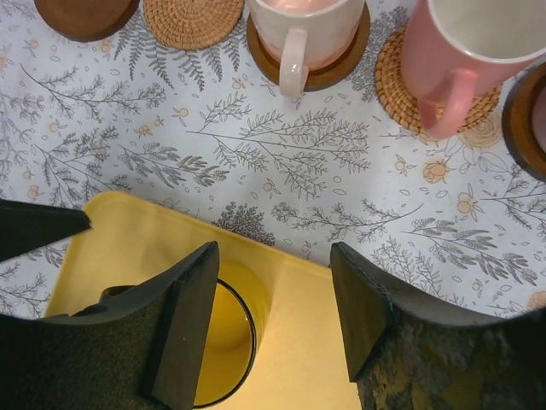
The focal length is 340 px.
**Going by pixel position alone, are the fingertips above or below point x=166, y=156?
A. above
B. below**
B.

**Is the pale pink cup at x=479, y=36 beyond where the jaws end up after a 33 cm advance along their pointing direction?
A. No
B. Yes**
A.

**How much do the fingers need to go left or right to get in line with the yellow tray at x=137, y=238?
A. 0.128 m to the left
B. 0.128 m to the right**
A.

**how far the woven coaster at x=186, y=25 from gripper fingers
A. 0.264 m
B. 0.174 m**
A.

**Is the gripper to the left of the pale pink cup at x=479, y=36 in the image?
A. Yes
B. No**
A.

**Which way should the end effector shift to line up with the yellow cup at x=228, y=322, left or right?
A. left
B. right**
A.

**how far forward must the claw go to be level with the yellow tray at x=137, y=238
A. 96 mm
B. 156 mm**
A.

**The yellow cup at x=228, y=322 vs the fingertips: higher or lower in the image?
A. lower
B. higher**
A.

